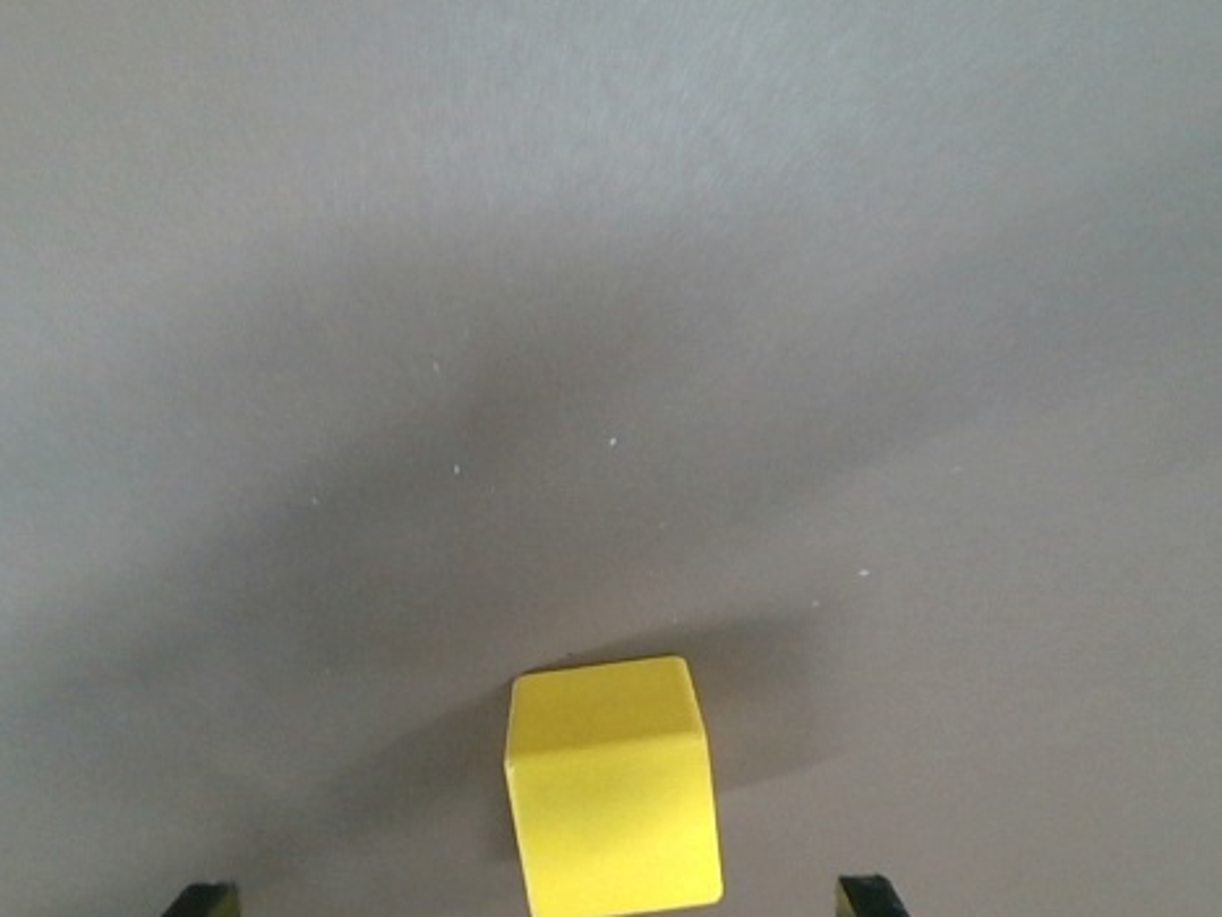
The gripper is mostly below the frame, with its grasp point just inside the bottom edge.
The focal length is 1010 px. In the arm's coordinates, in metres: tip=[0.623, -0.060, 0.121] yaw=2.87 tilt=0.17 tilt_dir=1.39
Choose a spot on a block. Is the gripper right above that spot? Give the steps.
Block: at (609, 753)
Spot straight below the gripper: (557, 605)
Error right in the picture ≈ 0.013 m
Error up in the picture ≈ -0.021 m
Picture right, in the arm's axes = (cos(yaw), sin(yaw)) = (cos(2.87), sin(2.87)) = (-0.963, 0.268)
Picture up, in the arm's axes = (-sin(yaw), cos(yaw)) = (-0.268, -0.963)
Move = error right × picture right + error up × picture up = 0.013 × (-0.963, 0.268) + (-0.021) × (-0.268, -0.963) = (-0.007, 0.024) m
Goal = tip + move = (0.623, -0.060) + (-0.007, 0.024) = (0.616, -0.036) m
Distance to move = √((-0.007)² + 0.024²) = 0.025 m
Lined up (within 0.02 m)? 0.025 ≥ 0.02, so no
